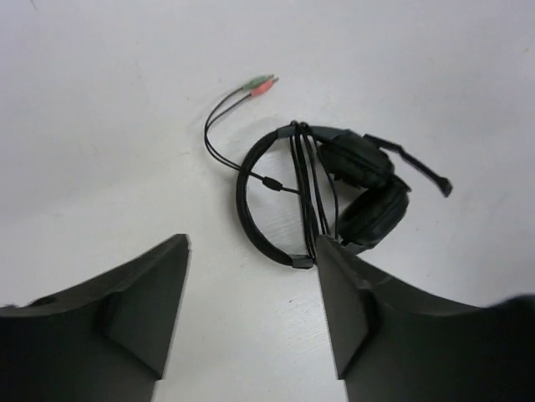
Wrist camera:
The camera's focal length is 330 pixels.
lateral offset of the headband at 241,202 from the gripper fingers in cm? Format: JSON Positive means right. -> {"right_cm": -2.6}
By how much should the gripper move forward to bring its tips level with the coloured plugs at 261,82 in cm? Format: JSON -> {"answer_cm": 28.9}
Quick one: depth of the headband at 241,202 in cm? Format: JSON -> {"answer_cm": 36.8}
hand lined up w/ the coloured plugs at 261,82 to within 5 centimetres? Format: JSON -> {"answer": false}
